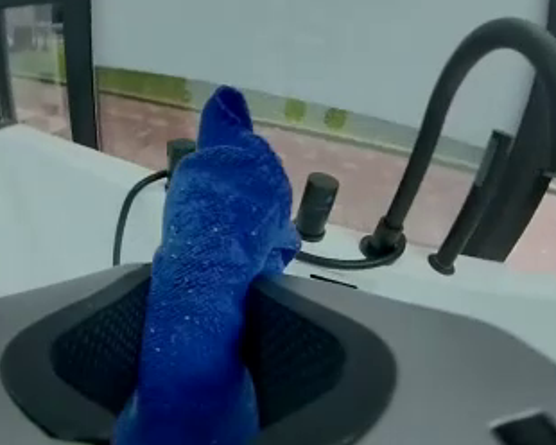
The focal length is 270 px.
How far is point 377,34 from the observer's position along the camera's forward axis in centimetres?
62.7

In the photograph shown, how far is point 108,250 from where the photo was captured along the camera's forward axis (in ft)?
1.437

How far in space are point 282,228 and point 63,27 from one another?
116.9 cm

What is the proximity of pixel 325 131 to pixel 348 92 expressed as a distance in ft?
0.467

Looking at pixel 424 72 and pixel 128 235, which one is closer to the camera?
pixel 128 235

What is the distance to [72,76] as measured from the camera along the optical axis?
74.6 centimetres

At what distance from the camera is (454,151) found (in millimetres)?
801

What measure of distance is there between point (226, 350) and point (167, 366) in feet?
0.067

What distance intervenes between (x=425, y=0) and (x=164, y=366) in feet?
2.920

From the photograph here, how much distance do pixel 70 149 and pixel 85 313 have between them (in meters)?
0.515

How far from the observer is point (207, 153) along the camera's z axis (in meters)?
0.100

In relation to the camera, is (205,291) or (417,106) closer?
(205,291)

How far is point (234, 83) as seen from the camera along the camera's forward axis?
758 millimetres

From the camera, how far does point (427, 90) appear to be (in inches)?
27.53

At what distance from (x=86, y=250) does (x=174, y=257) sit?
468 millimetres

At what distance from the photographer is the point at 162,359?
0.088 meters

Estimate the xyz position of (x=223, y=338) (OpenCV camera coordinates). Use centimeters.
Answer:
(-1.7, 4.0, 9.4)

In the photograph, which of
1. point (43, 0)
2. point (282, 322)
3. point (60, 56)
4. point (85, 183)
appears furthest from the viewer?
point (60, 56)

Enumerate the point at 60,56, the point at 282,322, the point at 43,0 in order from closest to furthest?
the point at 282,322 → the point at 43,0 → the point at 60,56

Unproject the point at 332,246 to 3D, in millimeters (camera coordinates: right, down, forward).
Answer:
(74, 34, 389)

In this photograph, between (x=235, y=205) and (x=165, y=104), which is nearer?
(x=235, y=205)

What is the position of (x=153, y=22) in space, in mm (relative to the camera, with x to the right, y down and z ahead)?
(-389, -645, 655)

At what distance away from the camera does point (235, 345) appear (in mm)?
99
